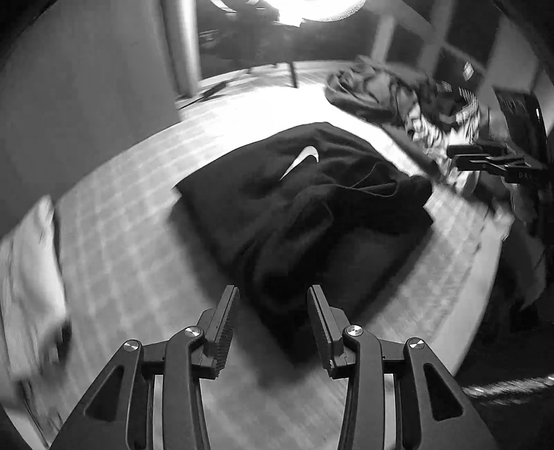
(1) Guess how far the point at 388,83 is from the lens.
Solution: Around 0.359 meters
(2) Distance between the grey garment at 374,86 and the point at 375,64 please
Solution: Around 0.093 meters
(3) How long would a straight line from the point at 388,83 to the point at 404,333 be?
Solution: Around 0.519 meters
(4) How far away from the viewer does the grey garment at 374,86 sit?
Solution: Around 0.384 meters
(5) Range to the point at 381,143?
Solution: Around 0.390 meters
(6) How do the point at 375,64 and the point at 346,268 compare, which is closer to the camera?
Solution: The point at 346,268
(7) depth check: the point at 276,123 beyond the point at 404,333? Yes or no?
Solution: Yes
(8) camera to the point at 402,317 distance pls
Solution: Around 0.228 meters
